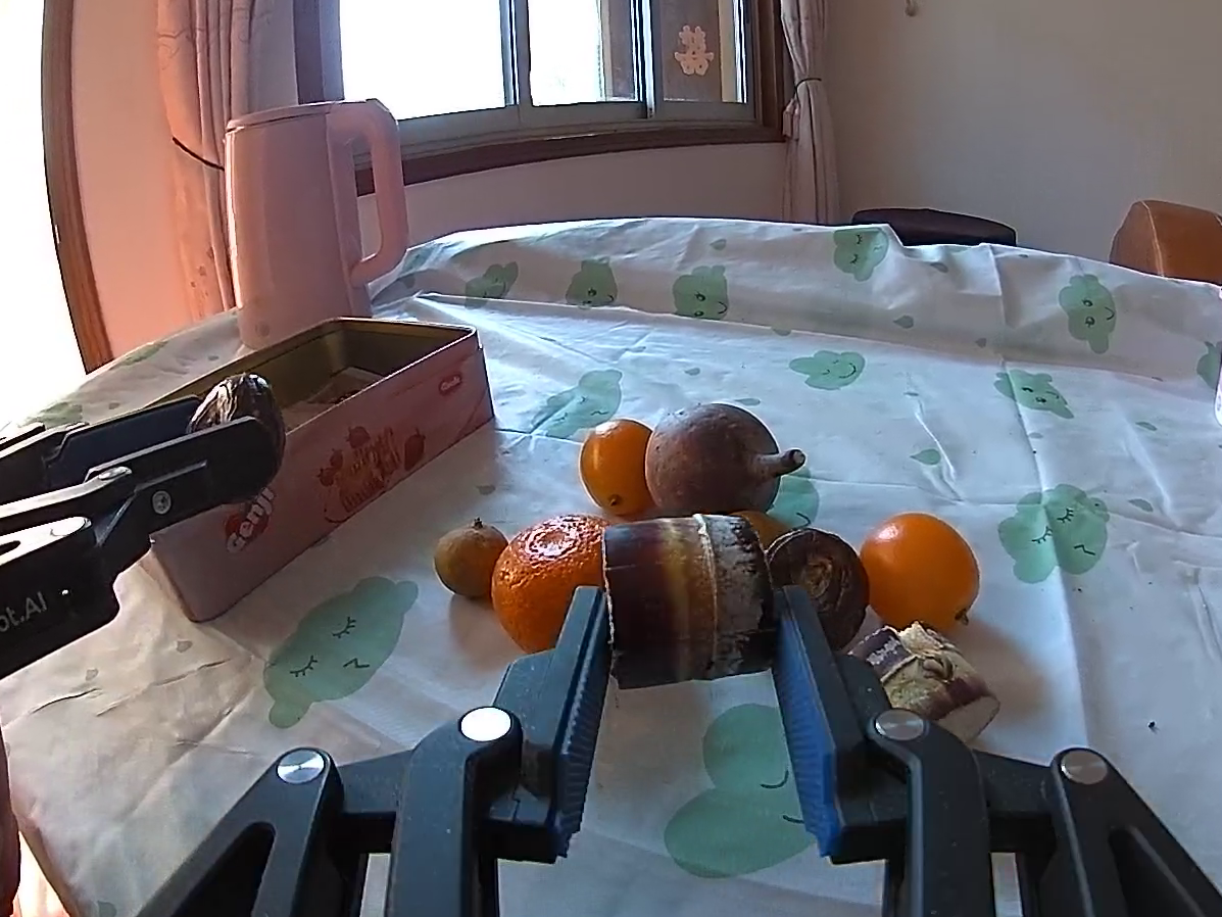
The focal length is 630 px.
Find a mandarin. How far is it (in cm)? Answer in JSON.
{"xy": [546, 577], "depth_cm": 16.5}
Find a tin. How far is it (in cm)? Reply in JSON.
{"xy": [352, 454], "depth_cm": 24.4}
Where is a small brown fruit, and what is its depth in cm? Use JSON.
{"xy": [470, 557], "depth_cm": 19.3}
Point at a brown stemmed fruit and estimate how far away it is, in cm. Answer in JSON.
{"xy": [715, 460], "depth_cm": 20.7}
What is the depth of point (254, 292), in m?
0.450
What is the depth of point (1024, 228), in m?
2.077
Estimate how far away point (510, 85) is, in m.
1.382
